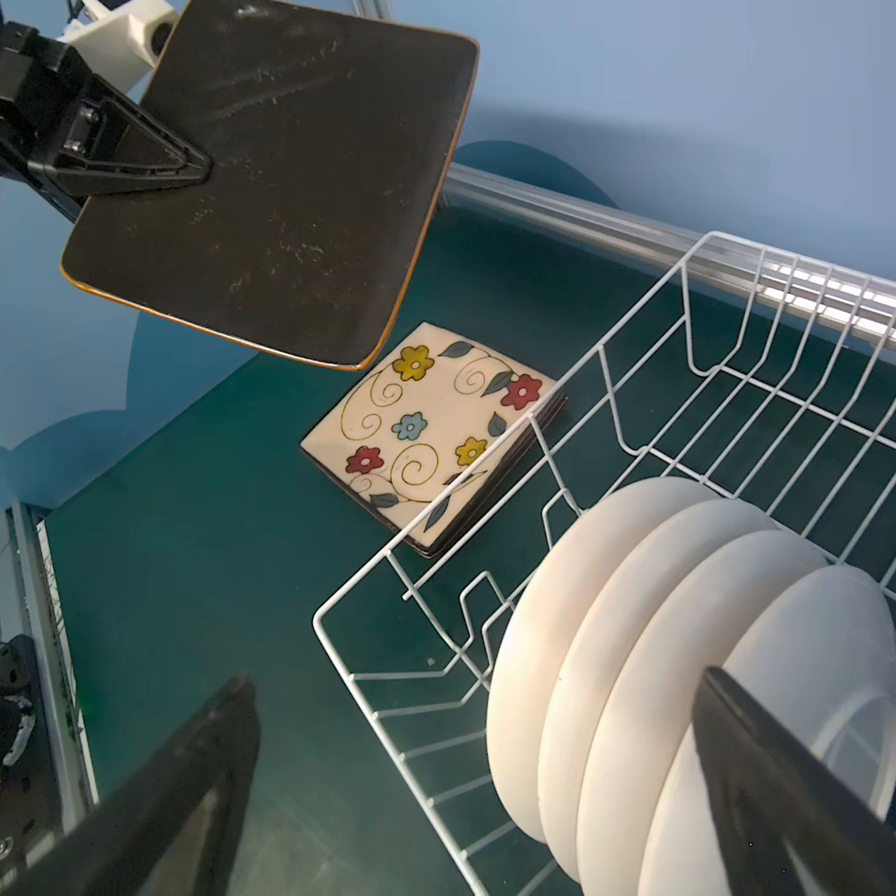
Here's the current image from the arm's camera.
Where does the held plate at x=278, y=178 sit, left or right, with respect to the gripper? Left
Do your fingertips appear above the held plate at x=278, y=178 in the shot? No
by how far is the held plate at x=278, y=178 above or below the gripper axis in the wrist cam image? Up: 7.4 cm
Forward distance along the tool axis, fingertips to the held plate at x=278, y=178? 24.0 cm
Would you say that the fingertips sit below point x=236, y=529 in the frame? Yes
